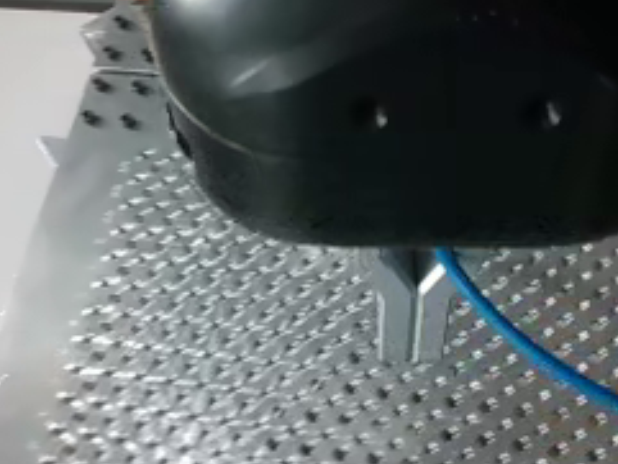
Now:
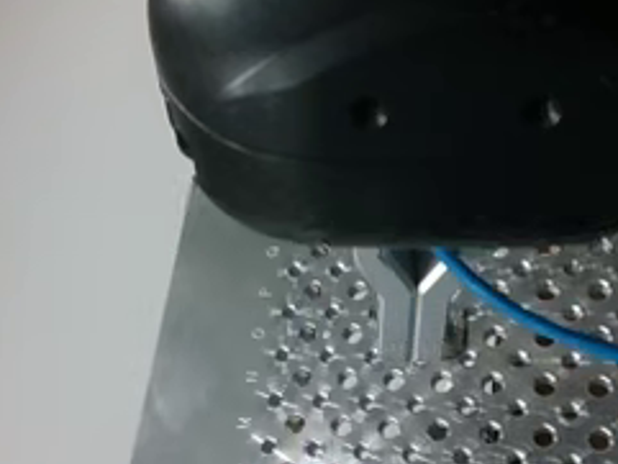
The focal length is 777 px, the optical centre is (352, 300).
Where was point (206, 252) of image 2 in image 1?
out of view
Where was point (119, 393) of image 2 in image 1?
out of view
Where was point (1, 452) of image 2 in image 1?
out of view
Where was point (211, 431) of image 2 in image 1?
out of view
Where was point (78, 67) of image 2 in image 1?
out of view
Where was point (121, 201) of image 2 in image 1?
out of view
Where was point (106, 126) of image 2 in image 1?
out of view
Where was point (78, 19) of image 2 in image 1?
out of view
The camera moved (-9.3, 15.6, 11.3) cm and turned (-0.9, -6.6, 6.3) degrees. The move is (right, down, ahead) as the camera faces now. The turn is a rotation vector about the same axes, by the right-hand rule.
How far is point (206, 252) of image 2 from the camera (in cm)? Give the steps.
Same point in image 1: out of view, so can't triangulate
Depth by eye ≈ 36.9 cm
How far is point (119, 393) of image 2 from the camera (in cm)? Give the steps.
Same point in image 1: out of view, so can't triangulate
Depth by eye ≈ 35.5 cm
